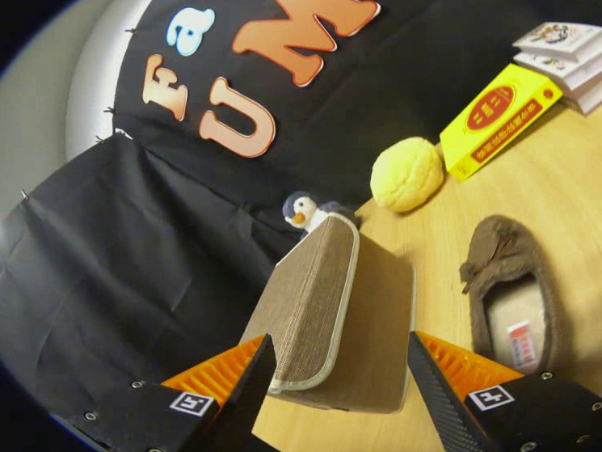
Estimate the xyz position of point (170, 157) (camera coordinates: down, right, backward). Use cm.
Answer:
(-36.5, -62.3, -110.8)

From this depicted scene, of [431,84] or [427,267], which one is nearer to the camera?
[427,267]

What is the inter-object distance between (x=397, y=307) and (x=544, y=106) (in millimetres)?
434

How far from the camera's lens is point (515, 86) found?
28.3 centimetres

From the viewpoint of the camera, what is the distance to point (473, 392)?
2.40 inches

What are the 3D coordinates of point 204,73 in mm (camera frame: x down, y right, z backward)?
(-597, -361, -734)

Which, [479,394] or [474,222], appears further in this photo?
[474,222]

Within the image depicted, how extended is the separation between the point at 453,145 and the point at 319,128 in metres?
0.457

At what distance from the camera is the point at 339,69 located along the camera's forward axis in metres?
0.607

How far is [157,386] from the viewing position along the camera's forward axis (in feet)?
0.244

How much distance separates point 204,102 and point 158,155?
0.468 metres

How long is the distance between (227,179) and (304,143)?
0.420 metres

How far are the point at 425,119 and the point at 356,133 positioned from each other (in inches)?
8.48

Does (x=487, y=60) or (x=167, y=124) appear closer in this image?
(x=487, y=60)

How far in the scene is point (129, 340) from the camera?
0.679 metres

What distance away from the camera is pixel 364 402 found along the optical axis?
216mm

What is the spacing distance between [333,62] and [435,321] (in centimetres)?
73.4

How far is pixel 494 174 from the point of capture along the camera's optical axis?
34.3 centimetres

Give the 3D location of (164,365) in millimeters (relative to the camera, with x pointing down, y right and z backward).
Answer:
(523, -481, -683)

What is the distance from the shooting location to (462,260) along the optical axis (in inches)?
12.12

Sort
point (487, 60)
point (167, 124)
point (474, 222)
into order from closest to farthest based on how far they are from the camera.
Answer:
point (474, 222), point (487, 60), point (167, 124)

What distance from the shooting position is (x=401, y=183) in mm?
468

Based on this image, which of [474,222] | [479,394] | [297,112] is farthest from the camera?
[297,112]
